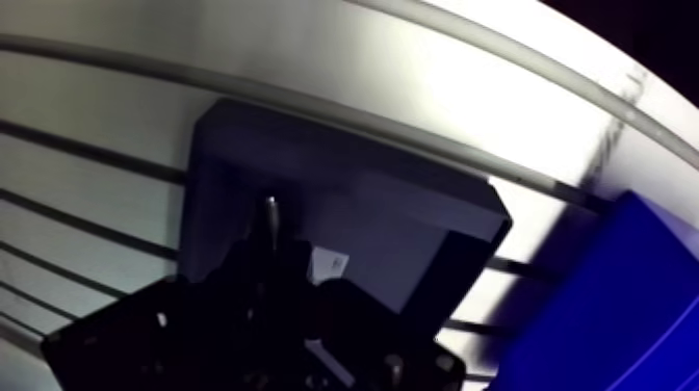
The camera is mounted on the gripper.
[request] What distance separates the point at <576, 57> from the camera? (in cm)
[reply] 13.9 cm
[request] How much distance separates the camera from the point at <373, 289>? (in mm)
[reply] 199 mm
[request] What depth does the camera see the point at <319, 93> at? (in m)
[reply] 0.154 m
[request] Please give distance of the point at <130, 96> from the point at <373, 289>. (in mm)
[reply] 150 mm
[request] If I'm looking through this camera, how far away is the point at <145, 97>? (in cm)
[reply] 15.5 cm
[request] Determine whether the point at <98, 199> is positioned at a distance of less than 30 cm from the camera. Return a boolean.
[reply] true
